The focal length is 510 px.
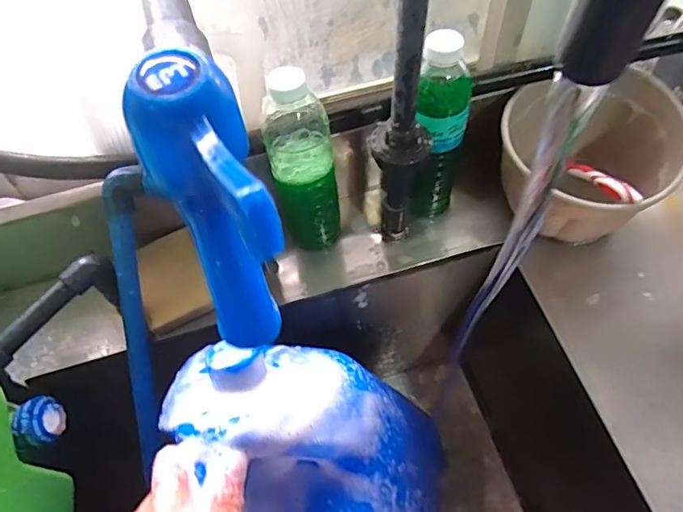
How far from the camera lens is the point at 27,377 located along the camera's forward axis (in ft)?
1.645

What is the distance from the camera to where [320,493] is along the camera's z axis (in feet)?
1.149

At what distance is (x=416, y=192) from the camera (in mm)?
545

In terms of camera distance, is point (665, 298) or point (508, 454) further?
point (508, 454)

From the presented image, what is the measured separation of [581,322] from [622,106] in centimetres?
23.4

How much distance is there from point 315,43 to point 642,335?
46.4 cm

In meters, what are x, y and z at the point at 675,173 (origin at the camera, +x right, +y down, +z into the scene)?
(0.311, -0.077, 0.478)

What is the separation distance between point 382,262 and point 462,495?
1.404 feet

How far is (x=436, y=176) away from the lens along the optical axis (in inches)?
20.91

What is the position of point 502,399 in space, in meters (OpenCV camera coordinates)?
(0.234, 0.209, 0.739)

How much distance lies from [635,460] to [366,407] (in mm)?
252

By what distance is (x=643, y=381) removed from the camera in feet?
1.561

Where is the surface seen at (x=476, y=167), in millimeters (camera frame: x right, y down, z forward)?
(154, -102, 581)

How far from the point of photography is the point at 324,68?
61.4cm

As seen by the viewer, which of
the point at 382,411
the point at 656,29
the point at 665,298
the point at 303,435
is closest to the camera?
the point at 303,435

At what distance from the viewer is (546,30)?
61.5 centimetres

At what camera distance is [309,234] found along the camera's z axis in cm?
54.9

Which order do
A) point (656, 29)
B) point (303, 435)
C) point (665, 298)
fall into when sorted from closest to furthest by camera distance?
point (303, 435)
point (665, 298)
point (656, 29)

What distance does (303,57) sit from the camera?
0.596 meters

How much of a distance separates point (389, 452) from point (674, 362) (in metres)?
0.295

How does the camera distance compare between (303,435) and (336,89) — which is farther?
(336,89)

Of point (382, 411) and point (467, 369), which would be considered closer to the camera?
point (382, 411)

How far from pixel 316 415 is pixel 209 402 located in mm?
72
